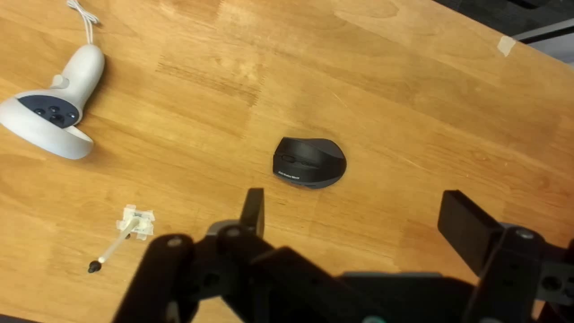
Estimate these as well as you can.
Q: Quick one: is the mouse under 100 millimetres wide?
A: Yep.
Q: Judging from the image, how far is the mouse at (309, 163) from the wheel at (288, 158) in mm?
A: 29 millimetres.
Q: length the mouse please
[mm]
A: 105 millimetres.
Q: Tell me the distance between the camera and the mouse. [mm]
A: 434 millimetres.
